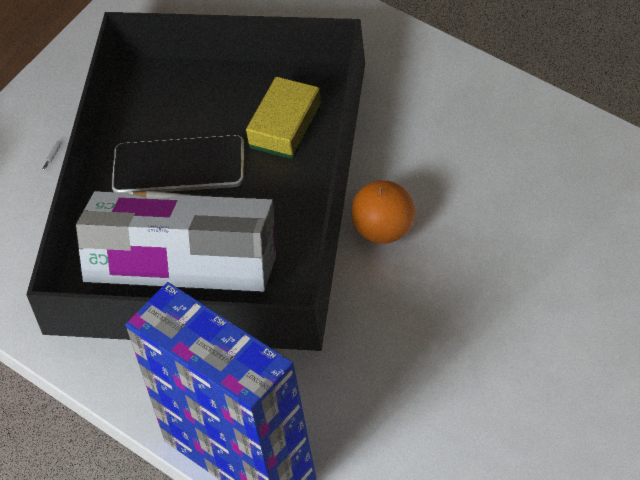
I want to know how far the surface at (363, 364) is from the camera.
Approximately 5.8 ft.
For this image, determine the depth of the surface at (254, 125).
Approximately 6.3 ft.
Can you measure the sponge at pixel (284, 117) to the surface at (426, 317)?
Approximately 1.0 ft.
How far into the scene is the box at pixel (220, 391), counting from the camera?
Approximately 5.0 ft.
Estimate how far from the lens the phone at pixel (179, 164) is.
Approximately 6.3 ft.
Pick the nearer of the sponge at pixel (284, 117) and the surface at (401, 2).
The sponge at pixel (284, 117).
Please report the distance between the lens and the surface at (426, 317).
Approximately 5.9 ft.
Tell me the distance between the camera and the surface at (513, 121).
Approximately 6.3 ft.
